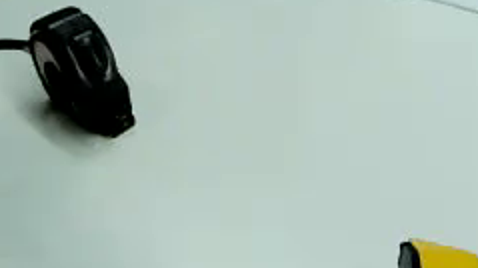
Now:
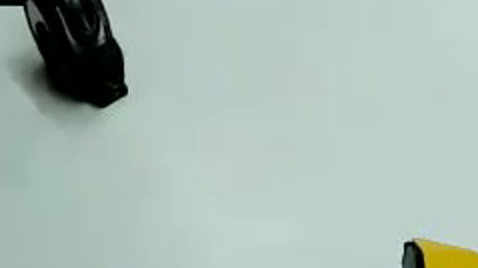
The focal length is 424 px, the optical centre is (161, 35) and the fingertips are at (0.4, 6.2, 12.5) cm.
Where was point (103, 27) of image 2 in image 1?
[110, 63]
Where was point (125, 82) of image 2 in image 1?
[132, 114]
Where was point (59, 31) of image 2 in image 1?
[69, 68]
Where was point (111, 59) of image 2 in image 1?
[118, 92]
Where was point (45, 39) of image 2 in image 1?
[53, 77]
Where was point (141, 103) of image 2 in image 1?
[148, 132]
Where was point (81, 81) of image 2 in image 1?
[90, 114]
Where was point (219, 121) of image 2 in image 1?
[222, 142]
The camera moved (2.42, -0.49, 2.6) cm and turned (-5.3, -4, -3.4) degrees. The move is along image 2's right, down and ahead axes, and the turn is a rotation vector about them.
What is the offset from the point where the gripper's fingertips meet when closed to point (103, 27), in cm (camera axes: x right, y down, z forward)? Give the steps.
Same point in image 1: (110, 63)
Lens distortion: small
With the camera's turn undone = (110, 63) rotated by (5.3, 4, 3.4) degrees = (139, 22)
Disparity in x = 139 - 103 = 36 px
Pixels from centre = 139 - 161 = -22 px
Depth = (focal length * move right - pixels from centre * move ahead) / disparity = (424 * 2.42 - (-22) * 2.6) / 36 = (1026.08 - (-57.2)) / 36 = 1083.28 / 36 = 30.1 cm
Right of the camera = (x - centre x) * depth / focal length = (103 - 161) * 30.1 / 424 = -4.1 cm
Down from the camera = (y - centre y) * depth / focal length = (27 - 35) * 30.1 / 424 = -0.6 cm
Offset = (right, down, depth) - fingertips = (-4.1, -0.6, 30.1) - (0.4, 6.2, 12.5) = (-4.5, -6.8, 17.6) cm
Between the fingers? no
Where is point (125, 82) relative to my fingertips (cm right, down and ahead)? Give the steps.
Same point in image 1: (132, 114)
Lens distortion: small
With the camera's turn undone = (132, 114) rotated by (5.3, 4, 3.4) degrees = (158, 73)
Disparity in x = 158 - 125 = 33 px
Pixels from centre = 158 - 161 = -3 px
Depth = (focal length * move right - pixels from centre * move ahead) / disparity = (424 * 2.42 - (-3) * 2.6) / 33 = (1026.08 - (-7.8)) / 33 = 1033.88 / 33 = 31.3 cm
Right of the camera = (x - centre x) * depth / focal length = (125 - 161) * 31.3 / 424 = -2.7 cm
Down from the camera = (y - centre y) * depth / focal length = (82 - 35) * 31.3 / 424 = 3.5 cm
Offset = (right, down, depth) - fingertips = (-2.7, 3.5, 31.3) - (0.4, 6.2, 12.5) = (-3.1, -2.7, 18.8) cm
Between the fingers? no
